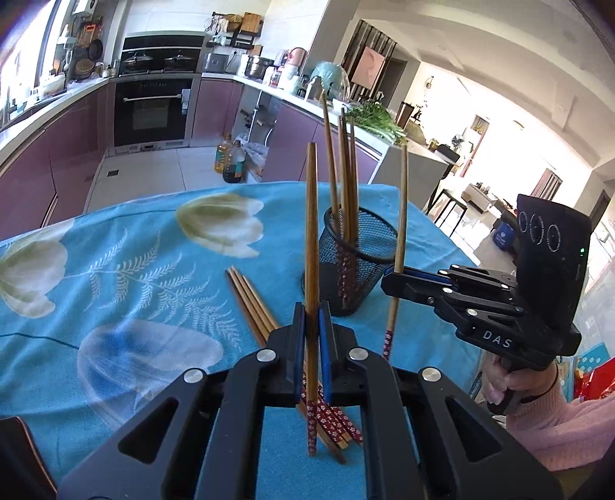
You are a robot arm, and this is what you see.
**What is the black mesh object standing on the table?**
A holder with chopsticks in it

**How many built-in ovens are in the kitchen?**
One

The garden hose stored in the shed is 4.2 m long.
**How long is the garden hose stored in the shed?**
The garden hose is 4.2 m long.

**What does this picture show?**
A hand-held gripper holds a chopstick over a table with a blue flowered cloth, near a mesh holder of chopsticks, while another gripper is held at the right and a kitchen with purple cabinets is in the background.

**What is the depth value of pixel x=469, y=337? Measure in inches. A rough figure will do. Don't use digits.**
Four inches.

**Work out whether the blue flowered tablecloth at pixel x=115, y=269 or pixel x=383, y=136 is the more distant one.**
Pixel x=383, y=136.

